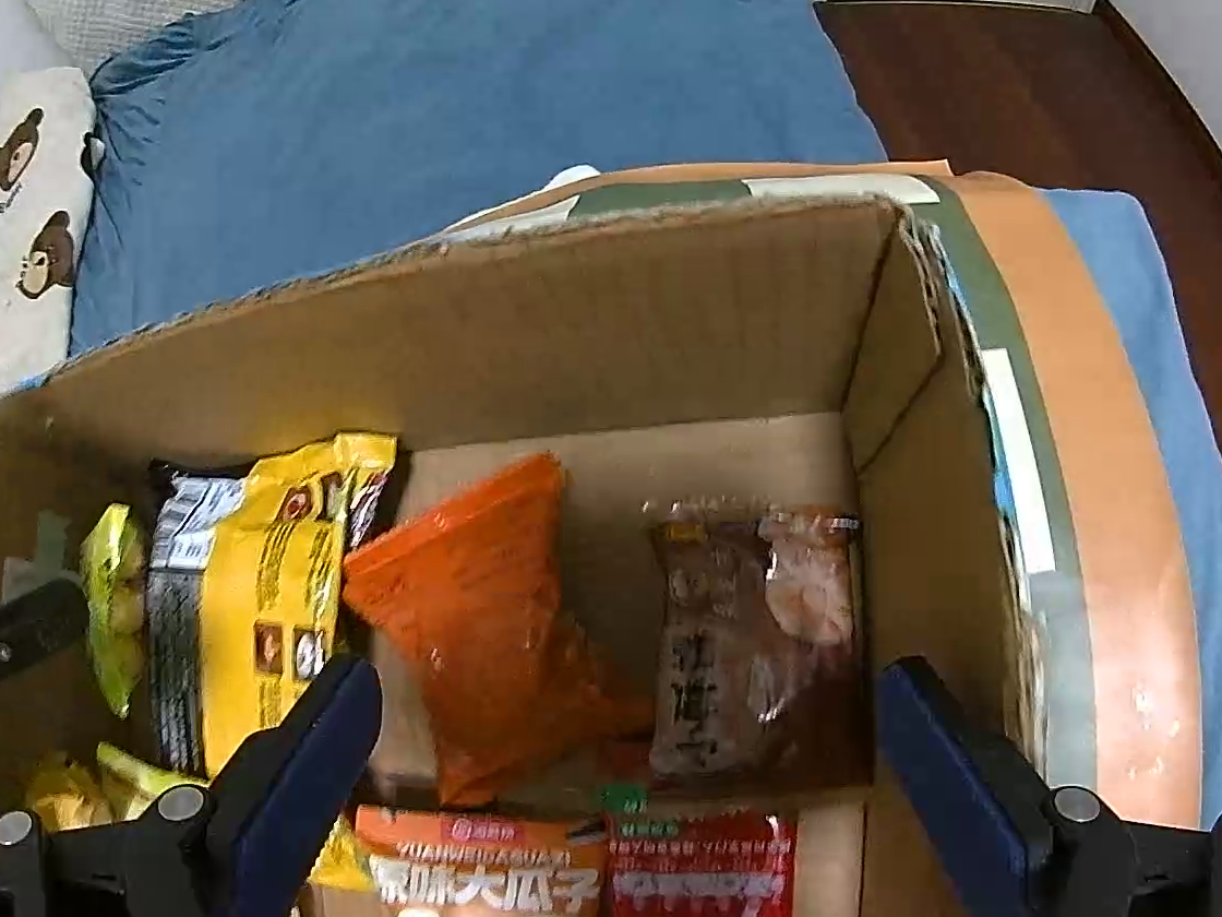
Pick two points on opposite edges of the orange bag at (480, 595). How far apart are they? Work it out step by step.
Real span: about 8.1 cm
Edge pixels: (440, 505), (554, 760)
Span in pixels = sqrt((554 - 440)^2 + (760 - 505)^2) = 279 px
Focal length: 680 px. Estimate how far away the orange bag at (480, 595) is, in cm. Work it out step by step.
Distance = focal length * real span / span in pixels = 680 * 8.1 / 279 = 19.7 cm
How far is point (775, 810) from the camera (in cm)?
17.7
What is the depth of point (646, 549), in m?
0.21
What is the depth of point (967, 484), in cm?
10.5
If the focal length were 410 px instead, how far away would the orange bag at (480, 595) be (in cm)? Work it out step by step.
Distance = focal length * real span / span in pixels = 410 * 8.1 / 279 = 11.9 cm
